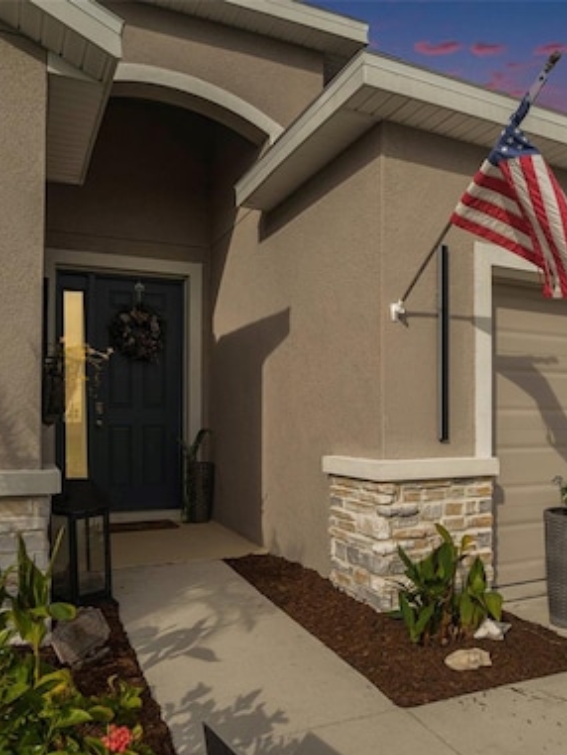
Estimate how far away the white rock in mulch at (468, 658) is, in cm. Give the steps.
Opposite edges: (444, 661), (491, 657)
Physical span ≈ 25.3 cm
Span in pixels = √((491 - 444)² + (661 - 657)²) = 47 px
Focal length ≈ 620 px
Depth = focal length · physical span / span in pixels = 620 · 25.3 / 47 = 333.7 cm
